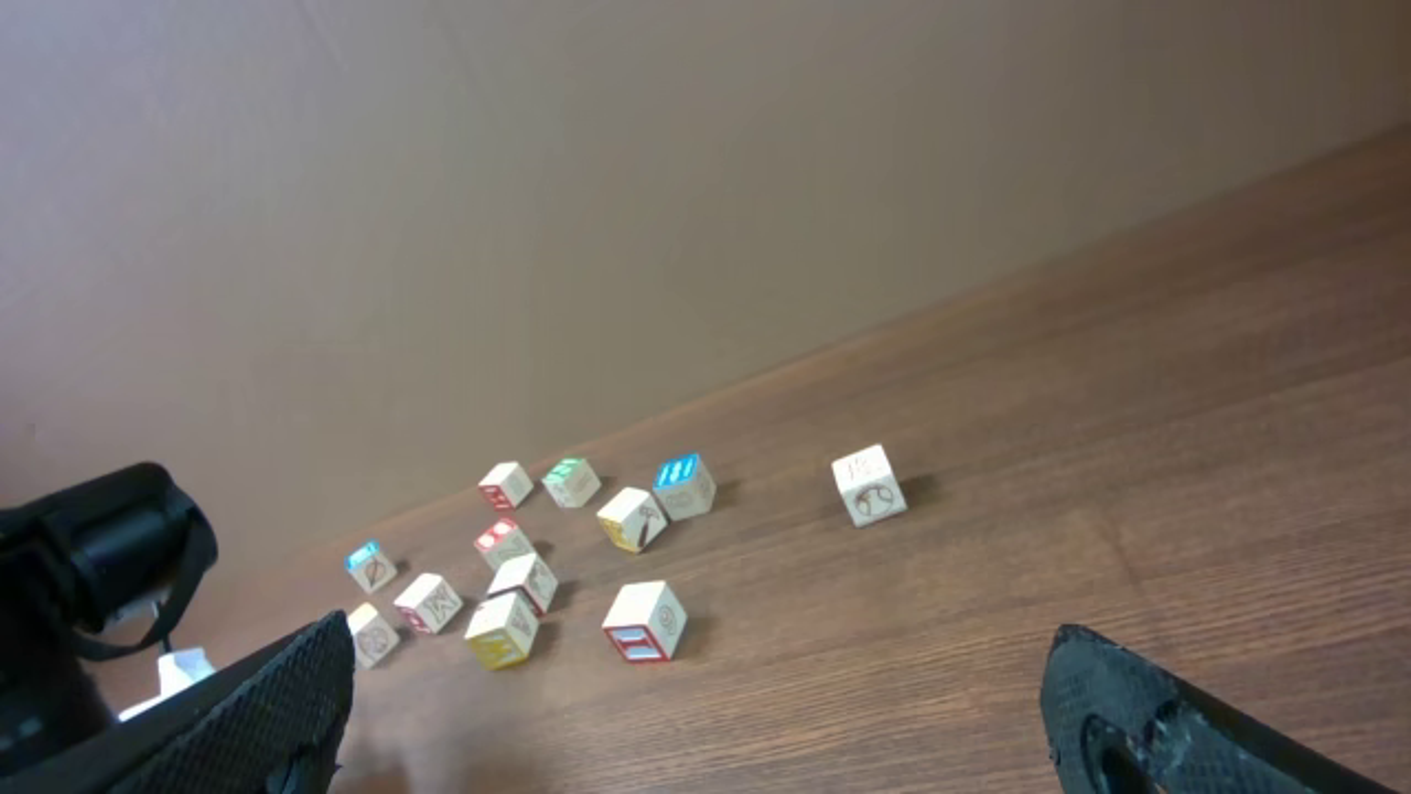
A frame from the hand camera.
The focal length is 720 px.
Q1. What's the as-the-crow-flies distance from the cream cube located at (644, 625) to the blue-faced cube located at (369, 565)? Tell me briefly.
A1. Approximately 361 millimeters.

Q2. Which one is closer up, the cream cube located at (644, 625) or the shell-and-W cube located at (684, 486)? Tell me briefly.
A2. Should be the cream cube.

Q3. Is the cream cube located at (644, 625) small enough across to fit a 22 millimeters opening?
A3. nope

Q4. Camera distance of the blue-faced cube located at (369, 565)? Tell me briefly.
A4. That's 616 millimeters.

